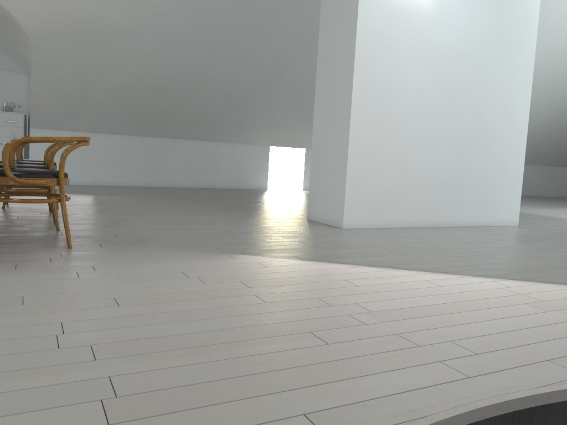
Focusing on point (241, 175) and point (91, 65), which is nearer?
point (91, 65)

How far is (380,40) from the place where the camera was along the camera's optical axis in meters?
4.89

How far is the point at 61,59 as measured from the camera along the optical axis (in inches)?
274

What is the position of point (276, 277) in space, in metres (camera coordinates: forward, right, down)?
(2.73, -0.04, 0.44)

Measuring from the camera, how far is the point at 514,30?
5.77 metres

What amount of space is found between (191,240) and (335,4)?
2972 mm

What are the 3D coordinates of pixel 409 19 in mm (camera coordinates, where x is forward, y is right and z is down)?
(5031, 1291, -1833)

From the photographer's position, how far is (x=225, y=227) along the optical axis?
4491 mm

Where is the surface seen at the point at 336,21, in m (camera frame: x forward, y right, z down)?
(5.05, 0.55, -1.82)

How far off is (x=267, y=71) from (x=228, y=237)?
483cm

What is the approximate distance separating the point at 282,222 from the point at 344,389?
3660mm

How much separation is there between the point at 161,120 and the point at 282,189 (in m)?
15.2

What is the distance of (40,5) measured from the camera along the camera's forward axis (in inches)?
243

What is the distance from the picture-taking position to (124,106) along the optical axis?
8.09 metres

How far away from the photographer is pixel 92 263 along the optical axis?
9.23ft

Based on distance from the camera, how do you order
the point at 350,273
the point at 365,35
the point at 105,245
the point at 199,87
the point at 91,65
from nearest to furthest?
1. the point at 350,273
2. the point at 105,245
3. the point at 365,35
4. the point at 91,65
5. the point at 199,87

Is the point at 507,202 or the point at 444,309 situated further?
the point at 507,202

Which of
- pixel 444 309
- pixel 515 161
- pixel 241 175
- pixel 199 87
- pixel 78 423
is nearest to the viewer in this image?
pixel 78 423

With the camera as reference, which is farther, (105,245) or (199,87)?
(199,87)

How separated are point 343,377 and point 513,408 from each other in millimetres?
502

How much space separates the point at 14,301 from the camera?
205cm

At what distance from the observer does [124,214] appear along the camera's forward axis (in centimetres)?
499

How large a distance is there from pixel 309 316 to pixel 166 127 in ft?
23.9
